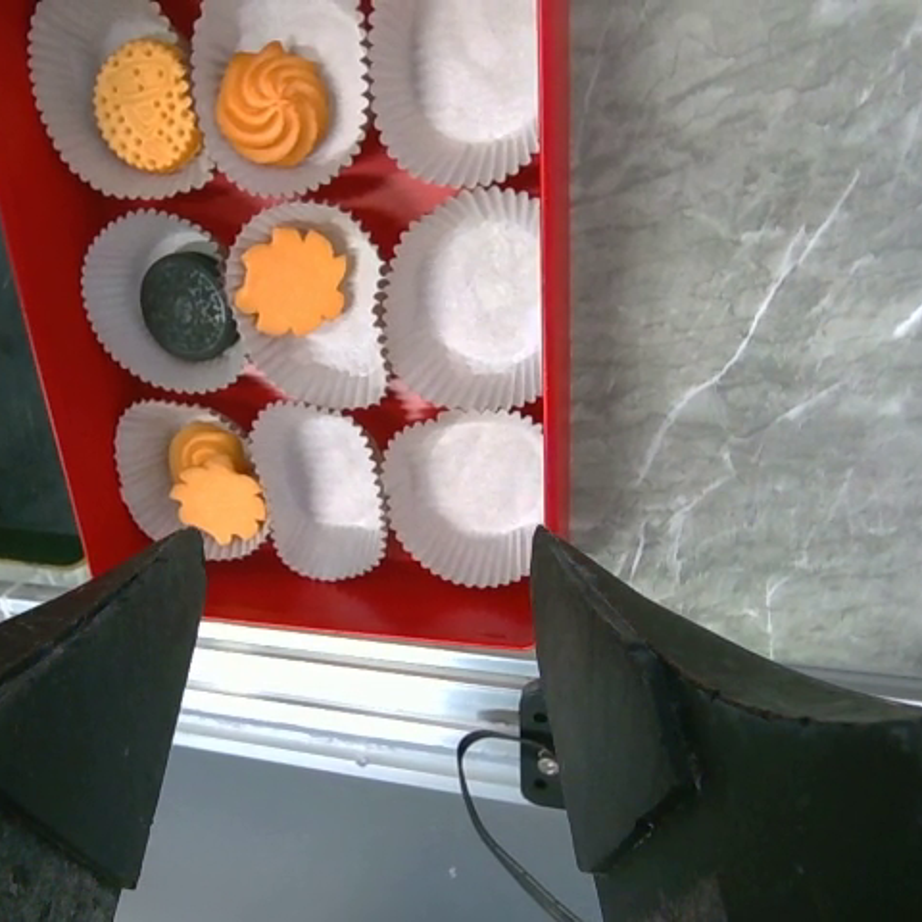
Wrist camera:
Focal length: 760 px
A stop to keep the orange cookie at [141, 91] from being dragged toward the gripper should go on which side of the orange cookie, left or right, in the camera's view?
=> right
If I flick the orange cookie sideways toward whichever left-or-right border of the image is closest, does it go right or left?
=> left
With the camera turning rightward, would whatever is at the centre of the current view leave the shot earlier or later than the red tray at [52, 212]?
=> later
